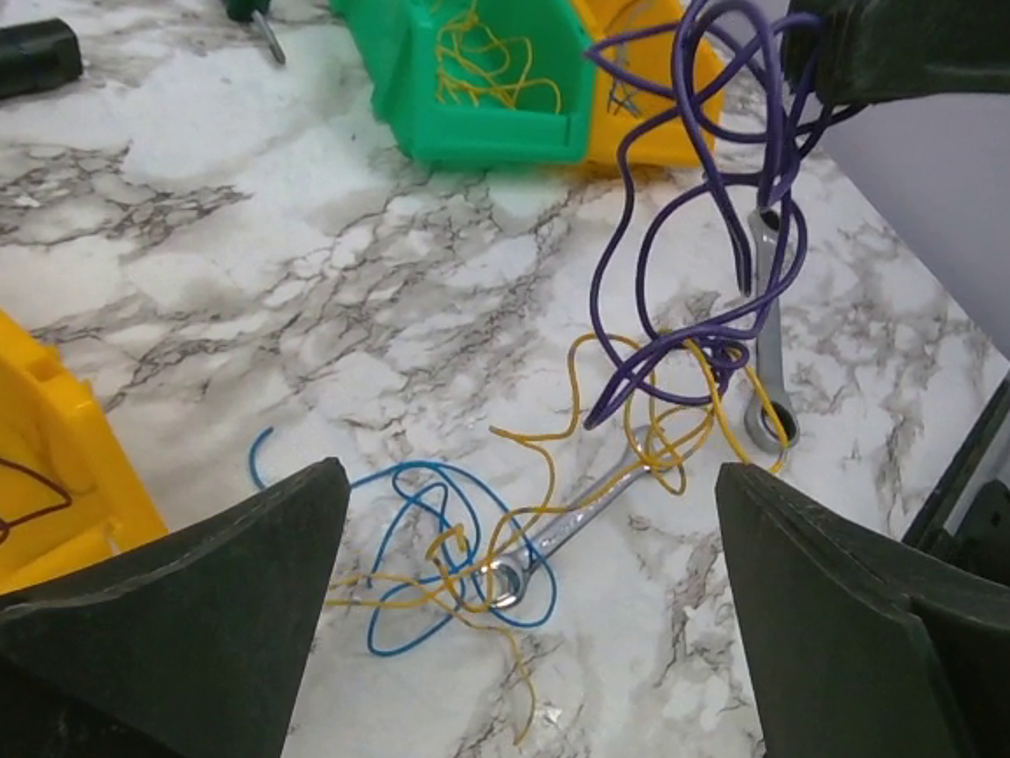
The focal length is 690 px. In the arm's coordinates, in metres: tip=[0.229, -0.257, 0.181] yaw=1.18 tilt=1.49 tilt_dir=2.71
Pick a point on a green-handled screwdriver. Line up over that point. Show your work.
Green-handled screwdriver: pixel (251, 4)
Where the gripper would land: (366, 654)
Offset right in the picture ≈ -0.129 m
Offset up in the picture ≈ 0.342 m
Picture right, in the arm's axes = (cos(yaw), sin(yaw)) = (cos(1.18), sin(1.18)) = (0.381, 0.925)
Picture up, in the arm's axes = (-sin(yaw), cos(yaw)) = (-0.925, 0.381)
Move = offset right × picture right + offset up × picture up = -0.129 × (0.381, 0.925) + 0.342 × (-0.925, 0.381) = (-0.365, 0.011) m
Target = tip + move = (0.229, -0.257) + (-0.365, 0.011) = (-0.136, -0.246) m
Distance to move = √((-0.365)² + 0.011²) = 0.365 m
Lined up before moving (within 0.02 m)? 0.365 ≥ 0.02, so no
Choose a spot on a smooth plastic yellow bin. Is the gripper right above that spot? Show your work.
Smooth plastic yellow bin: pixel (56, 433)
Where the gripper would land: (366, 654)
Offset right in the picture ≈ -0.112 m
Offset up in the picture ≈ 0.036 m
Picture right, in the arm's axes = (cos(yaw), sin(yaw)) = (cos(1.18), sin(1.18)) = (0.381, 0.925)
Picture up, in the arm's axes = (-sin(yaw), cos(yaw)) = (-0.925, 0.381)
Move = offset right × picture right + offset up × picture up = -0.112 × (0.381, 0.925) + 0.036 × (-0.925, 0.381) = (-0.076, -0.090) m
Target = tip + move = (0.229, -0.257) + (-0.076, -0.090) = (0.153, -0.347) m
Distance to move = √((-0.076)² + (-0.090)²) = 0.118 m
Lined up (within 0.02 m)? 0.118 ≥ 0.02, so no
